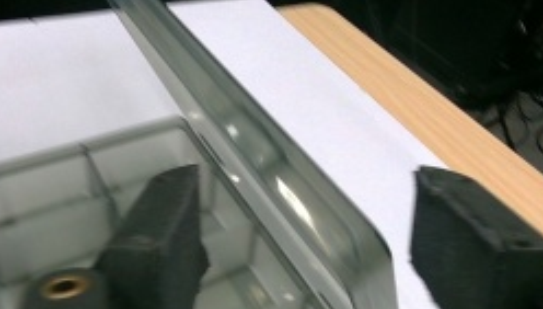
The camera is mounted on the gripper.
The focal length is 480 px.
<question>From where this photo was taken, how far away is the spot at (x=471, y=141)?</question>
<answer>430 mm, roughly.</answer>
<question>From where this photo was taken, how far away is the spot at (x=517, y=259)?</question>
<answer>68 mm, roughly.</answer>
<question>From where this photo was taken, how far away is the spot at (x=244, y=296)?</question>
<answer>261 mm, roughly.</answer>
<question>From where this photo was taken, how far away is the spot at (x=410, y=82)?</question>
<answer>494 mm, roughly.</answer>
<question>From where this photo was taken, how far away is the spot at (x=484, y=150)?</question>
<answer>423 mm, roughly.</answer>
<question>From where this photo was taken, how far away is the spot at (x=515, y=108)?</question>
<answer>1644 mm, roughly.</answer>
